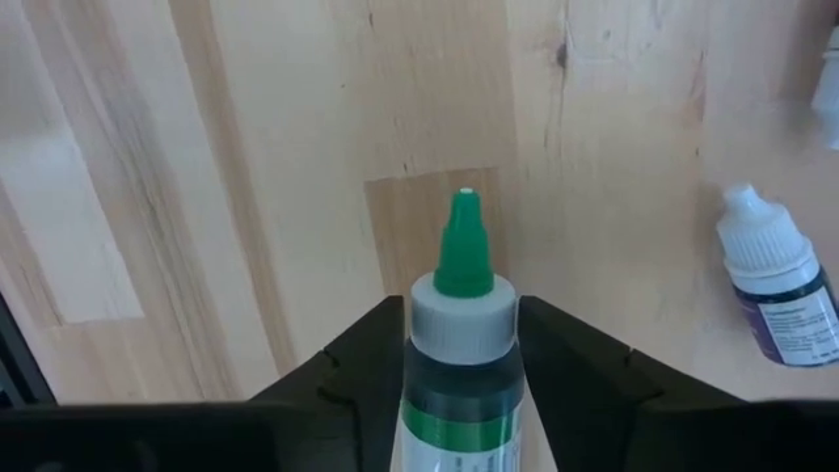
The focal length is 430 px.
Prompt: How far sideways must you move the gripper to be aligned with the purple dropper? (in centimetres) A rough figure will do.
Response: 7 to the right

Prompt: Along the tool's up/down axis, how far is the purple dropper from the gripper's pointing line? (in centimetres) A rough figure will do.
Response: 1 up

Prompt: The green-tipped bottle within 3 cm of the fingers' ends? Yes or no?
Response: yes

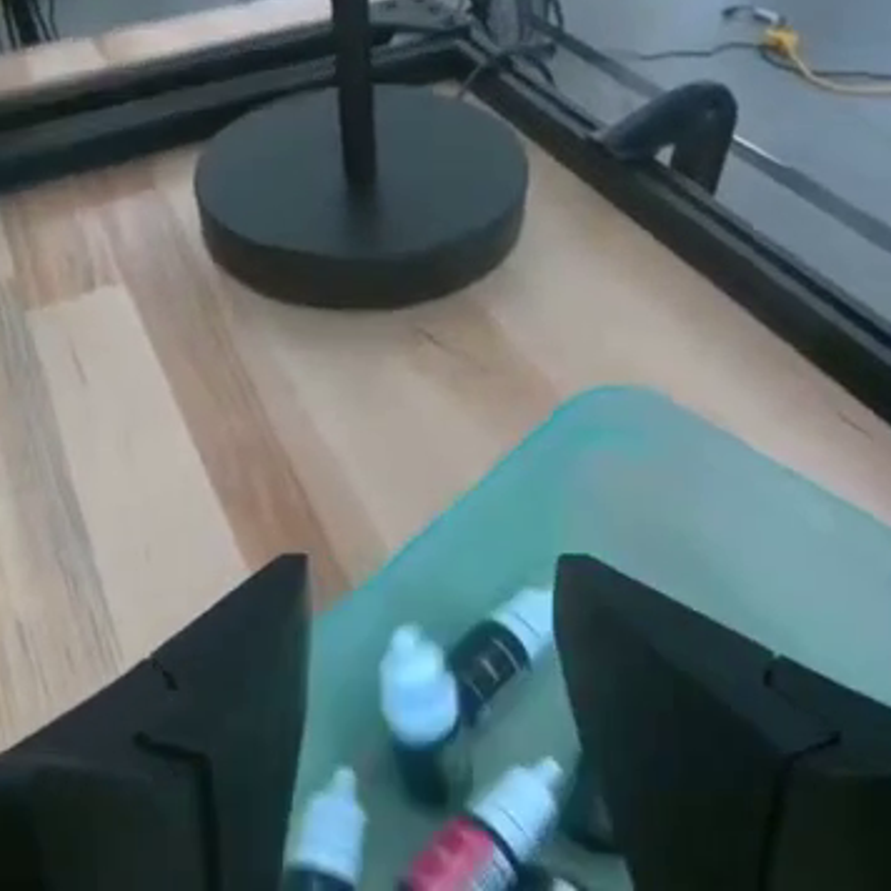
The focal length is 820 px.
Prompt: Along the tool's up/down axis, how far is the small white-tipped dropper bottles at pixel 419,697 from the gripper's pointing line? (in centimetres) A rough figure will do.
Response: 6 down

